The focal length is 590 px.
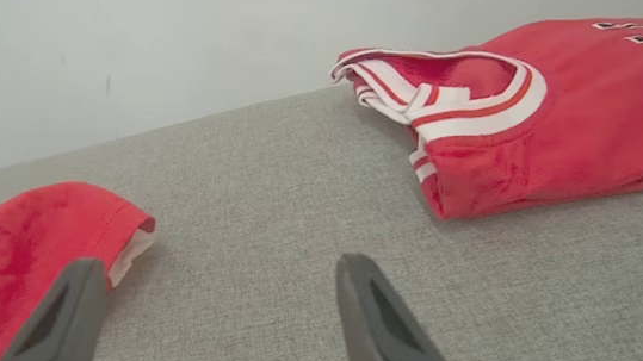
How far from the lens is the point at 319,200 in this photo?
0.953 ft

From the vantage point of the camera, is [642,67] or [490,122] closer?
[490,122]

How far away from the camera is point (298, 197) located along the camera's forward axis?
29.7 cm

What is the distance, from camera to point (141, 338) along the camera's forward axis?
22.2 cm

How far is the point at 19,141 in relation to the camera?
0.58m

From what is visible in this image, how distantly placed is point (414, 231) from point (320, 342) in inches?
2.87

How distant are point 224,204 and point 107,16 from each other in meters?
0.34

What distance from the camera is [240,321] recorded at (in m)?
0.22

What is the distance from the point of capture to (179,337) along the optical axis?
8.65 inches

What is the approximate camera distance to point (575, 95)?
28.6 centimetres

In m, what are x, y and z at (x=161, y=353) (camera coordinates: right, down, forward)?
(-0.061, 0.066, 0.214)

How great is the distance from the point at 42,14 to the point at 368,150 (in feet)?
1.25

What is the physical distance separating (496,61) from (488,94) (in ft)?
0.15

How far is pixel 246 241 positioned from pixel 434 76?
0.505 feet

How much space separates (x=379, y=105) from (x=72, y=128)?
0.38 m

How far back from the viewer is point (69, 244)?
0.752 feet

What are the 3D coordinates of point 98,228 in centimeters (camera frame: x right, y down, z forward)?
(-9.2, 1.9, 23.3)

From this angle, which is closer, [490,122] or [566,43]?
[490,122]

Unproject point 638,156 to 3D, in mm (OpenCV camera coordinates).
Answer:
(128, -9, 259)

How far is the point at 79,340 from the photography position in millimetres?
88
